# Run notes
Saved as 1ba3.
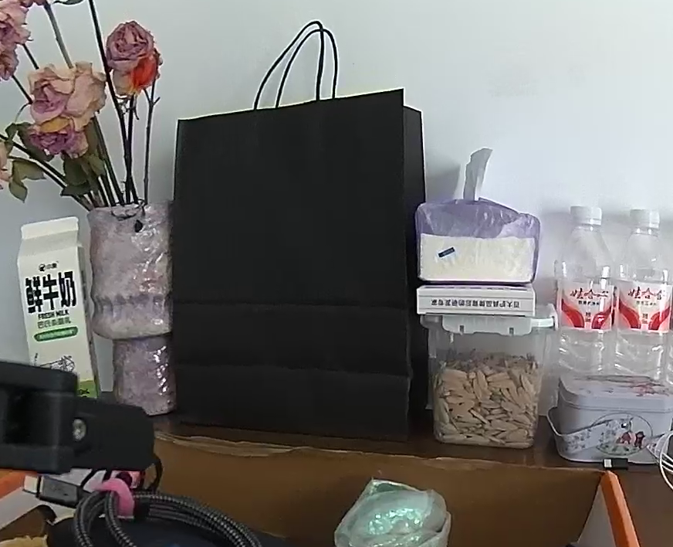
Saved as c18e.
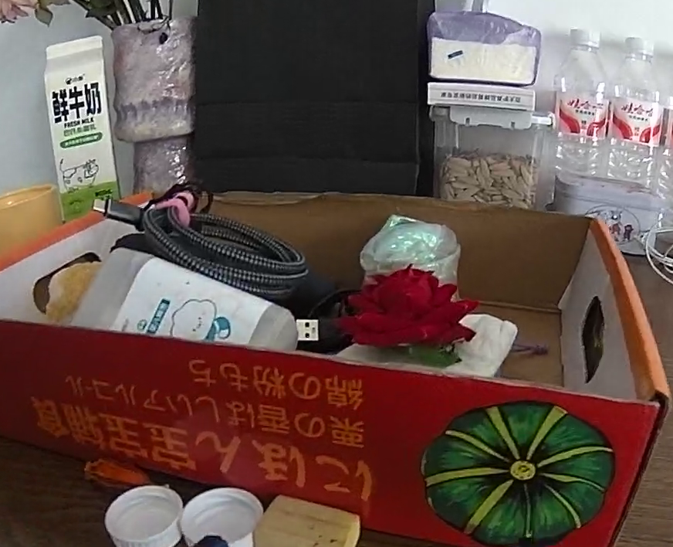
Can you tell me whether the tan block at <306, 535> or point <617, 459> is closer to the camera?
It's point <617, 459>.
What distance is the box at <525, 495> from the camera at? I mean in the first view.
It's roughly 28 cm from the lens.
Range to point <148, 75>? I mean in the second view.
Estimated at 63 cm.
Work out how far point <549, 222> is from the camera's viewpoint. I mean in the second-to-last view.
Roughly 58 cm.
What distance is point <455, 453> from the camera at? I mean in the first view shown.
Roughly 49 cm.
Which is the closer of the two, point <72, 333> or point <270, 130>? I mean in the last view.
Pretty sure it's point <72, 333>.
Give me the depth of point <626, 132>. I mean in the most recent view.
Depth: 56 cm.
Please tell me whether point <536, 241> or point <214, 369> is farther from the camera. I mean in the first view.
Point <214, 369> lies farther out.
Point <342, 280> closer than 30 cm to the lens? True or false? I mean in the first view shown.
false
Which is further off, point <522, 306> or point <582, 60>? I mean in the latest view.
My answer is point <582, 60>.
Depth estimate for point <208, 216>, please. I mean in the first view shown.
Point <208, 216> sits about 59 cm away.
